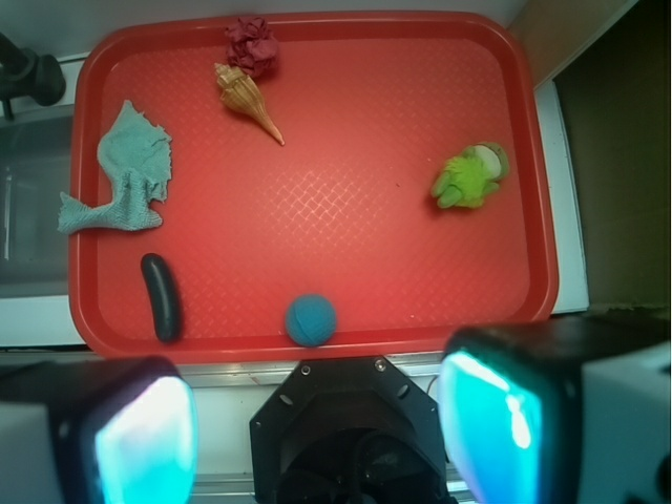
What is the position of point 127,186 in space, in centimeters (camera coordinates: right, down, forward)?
(-15.7, -5.8, 27.7)

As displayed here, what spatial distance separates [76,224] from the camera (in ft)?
0.89

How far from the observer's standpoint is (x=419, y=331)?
0.931ft

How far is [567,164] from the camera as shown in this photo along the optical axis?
306 mm

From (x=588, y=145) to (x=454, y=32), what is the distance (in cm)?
16.0

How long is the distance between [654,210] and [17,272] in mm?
543

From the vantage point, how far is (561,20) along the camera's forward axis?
0.827 ft

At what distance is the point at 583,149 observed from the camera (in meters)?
0.30

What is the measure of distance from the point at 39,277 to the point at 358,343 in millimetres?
297

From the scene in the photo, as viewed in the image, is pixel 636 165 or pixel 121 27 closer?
pixel 636 165

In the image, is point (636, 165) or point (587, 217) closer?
point (636, 165)

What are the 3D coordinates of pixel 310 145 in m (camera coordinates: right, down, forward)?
(-0.008, -0.097, 0.301)

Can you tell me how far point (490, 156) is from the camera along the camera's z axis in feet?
0.90

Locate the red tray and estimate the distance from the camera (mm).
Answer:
(315, 26), 304 mm

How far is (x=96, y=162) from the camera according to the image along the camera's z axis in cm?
29.6

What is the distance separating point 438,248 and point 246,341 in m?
0.18

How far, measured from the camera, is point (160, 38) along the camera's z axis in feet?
0.99
